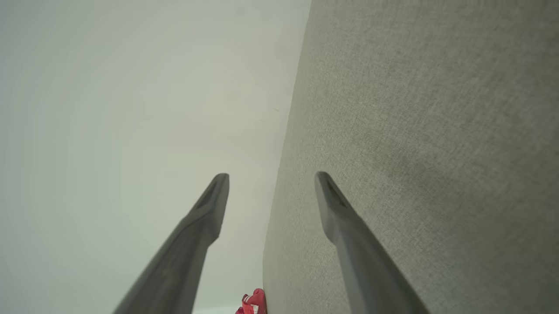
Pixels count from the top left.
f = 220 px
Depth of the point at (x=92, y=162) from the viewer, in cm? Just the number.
60.8
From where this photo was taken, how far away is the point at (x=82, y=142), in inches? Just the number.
22.4
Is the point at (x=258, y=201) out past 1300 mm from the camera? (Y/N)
N.
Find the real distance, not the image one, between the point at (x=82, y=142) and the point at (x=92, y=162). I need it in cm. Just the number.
6.7
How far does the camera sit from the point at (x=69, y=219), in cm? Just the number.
71.6
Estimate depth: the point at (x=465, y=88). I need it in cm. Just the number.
10.4
